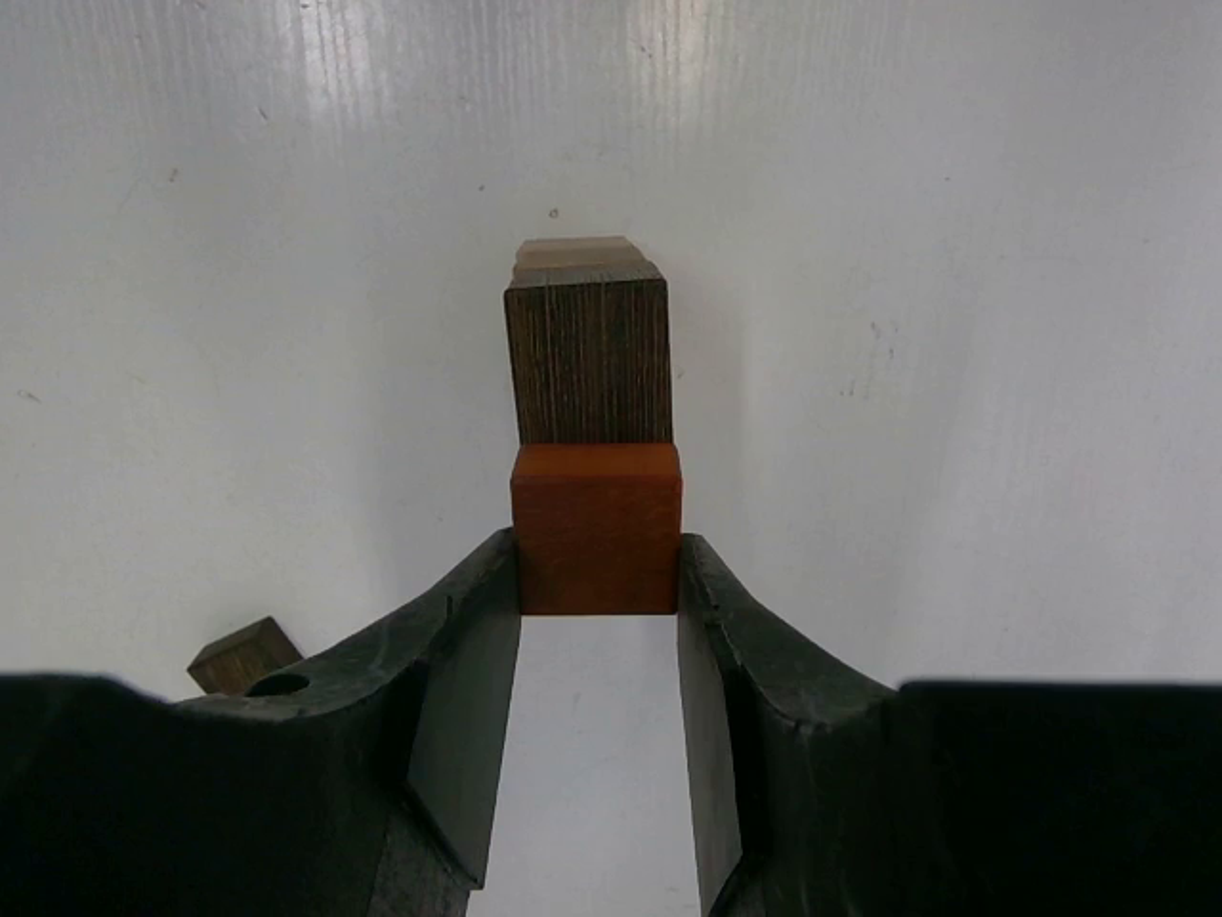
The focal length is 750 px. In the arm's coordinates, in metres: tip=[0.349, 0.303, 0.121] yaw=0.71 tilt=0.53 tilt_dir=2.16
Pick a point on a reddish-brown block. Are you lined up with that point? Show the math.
Reddish-brown block: at (596, 530)
Going straight down, the gripper lands at: (599, 548)
Gap right in the image ≈ -0.002 m
Gap up in the image ≈ 0.011 m
Image right, in the arm's axes = (cos(yaw), sin(yaw)) = (cos(0.71), sin(0.71)) = (0.758, 0.652)
Image up, in the arm's axes = (-sin(yaw), cos(yaw)) = (-0.652, 0.758)
Move = gap right × image right + gap up × image up = -0.002 × (0.758, 0.652) + 0.011 × (-0.652, 0.758) = (-0.009, 0.007) m
New position = tip + move = (0.349, 0.303) + (-0.009, 0.007) = (0.340, 0.310) m
Distance to move = √((-0.009)² + 0.007²) = 0.011 m
Lined up (within 0.02 m)? 0.011 < 0.02, so yes
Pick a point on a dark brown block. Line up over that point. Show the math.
Dark brown block: at (589, 358)
Going straight down, the gripper lands at: (599, 548)
Gap right in the image ≈ -0.001 m
Gap up in the image ≈ 0.038 m
Image right, in the arm's axes = (cos(yaw), sin(yaw)) = (cos(0.71), sin(0.71)) = (0.758, 0.652)
Image up, in the arm's axes = (-sin(yaw), cos(yaw)) = (-0.652, 0.758)
Move = gap right × image right + gap up × image up = -0.001 × (0.758, 0.652) + 0.038 × (-0.652, 0.758) = (-0.026, 0.028) m
New position = tip + move = (0.349, 0.303) + (-0.026, 0.028) = (0.323, 0.331) m
Distance to move = √((-0.026)² + 0.028²) = 0.038 m
Lined up to begin with (within 0.02 m)? 0.038 ≥ 0.02, so no
